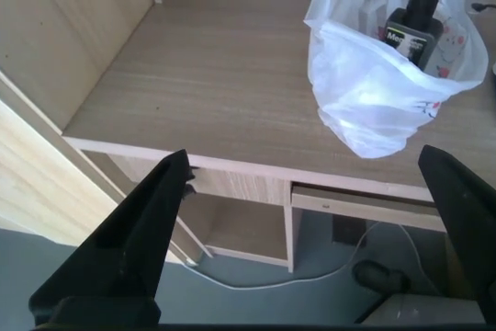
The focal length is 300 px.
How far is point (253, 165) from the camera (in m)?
0.381
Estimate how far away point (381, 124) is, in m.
0.337
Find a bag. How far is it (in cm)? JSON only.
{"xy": [379, 97], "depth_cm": 32.1}
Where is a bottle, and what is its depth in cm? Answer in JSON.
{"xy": [414, 30], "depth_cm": 34.7}
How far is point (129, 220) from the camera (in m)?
0.090
